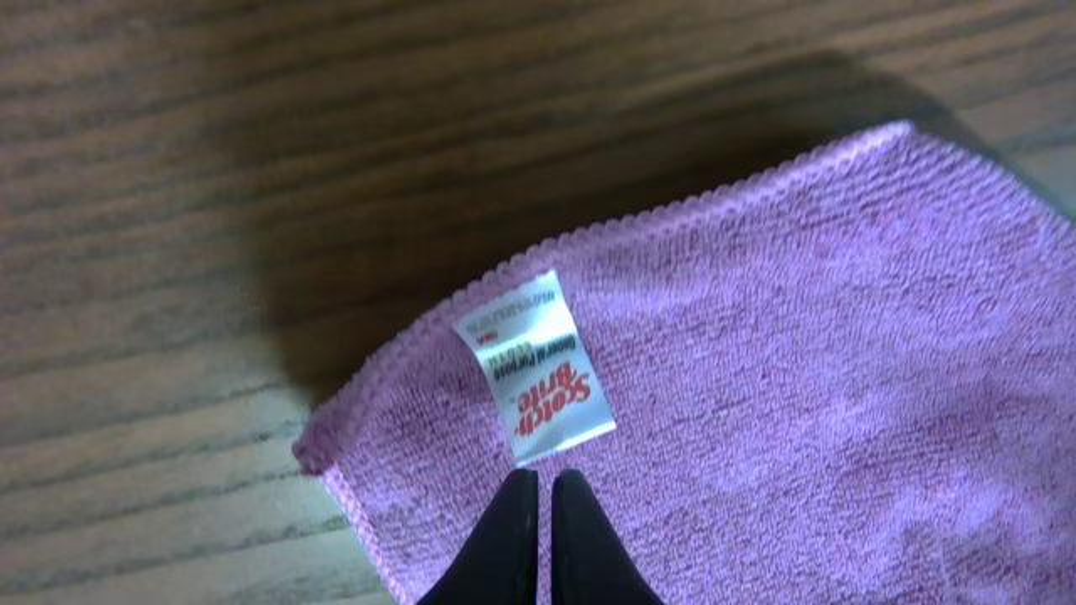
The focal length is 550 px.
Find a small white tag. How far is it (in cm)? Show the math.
Pixel: (522, 335)
Edges: (492, 388), (583, 349)
Size in the image = √((583 − 492)² + (388 − 349)²) = 99 px
Real size ≈ 1.9 cm
Depth = focal length × real size / size in the image = 550 × 1.9 / 99 = 10.6 cm
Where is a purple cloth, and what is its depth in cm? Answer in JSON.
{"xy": [824, 311], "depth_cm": 11.3}
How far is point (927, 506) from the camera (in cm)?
13.3
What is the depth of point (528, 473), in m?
0.090
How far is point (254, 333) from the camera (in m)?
0.103
